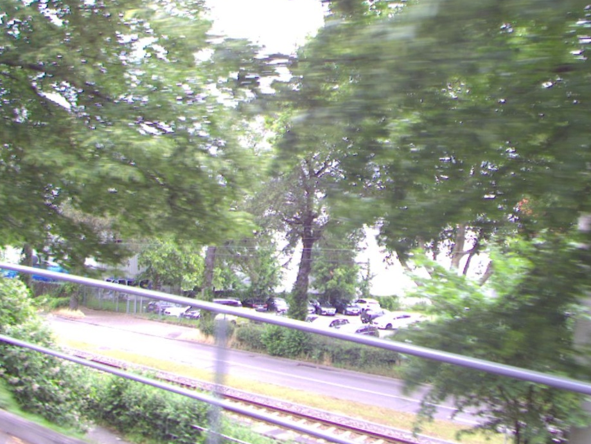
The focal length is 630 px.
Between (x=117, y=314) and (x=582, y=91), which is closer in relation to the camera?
(x=582, y=91)

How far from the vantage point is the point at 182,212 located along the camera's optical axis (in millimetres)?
7131

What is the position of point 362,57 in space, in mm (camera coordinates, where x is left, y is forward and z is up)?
(-287, 2722, 673)

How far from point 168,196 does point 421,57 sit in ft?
19.8

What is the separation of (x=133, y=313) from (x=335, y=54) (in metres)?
53.1

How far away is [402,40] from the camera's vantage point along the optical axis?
1.95 meters

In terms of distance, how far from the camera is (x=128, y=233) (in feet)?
28.6

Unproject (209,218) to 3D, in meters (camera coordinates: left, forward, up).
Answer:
(0.95, 6.99, 0.04)

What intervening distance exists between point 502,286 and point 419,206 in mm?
6736

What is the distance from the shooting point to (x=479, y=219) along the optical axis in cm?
424

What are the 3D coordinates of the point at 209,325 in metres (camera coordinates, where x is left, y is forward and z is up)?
(5.51, 40.46, -6.34)

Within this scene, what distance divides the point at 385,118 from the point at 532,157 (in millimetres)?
2173

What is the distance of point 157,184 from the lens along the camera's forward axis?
23.7 ft

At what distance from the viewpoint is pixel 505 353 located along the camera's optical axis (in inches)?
162

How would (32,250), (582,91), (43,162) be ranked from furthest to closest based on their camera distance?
(32,250) > (43,162) > (582,91)

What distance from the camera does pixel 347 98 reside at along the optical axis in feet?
13.6

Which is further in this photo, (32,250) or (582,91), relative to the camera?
(32,250)

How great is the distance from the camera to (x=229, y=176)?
6360 mm

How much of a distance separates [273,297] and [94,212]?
198 feet

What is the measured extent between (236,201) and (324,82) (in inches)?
130

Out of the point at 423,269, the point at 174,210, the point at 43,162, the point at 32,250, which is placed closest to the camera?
the point at 43,162

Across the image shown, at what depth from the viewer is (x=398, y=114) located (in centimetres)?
305

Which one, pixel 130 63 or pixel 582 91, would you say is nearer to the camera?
pixel 582 91
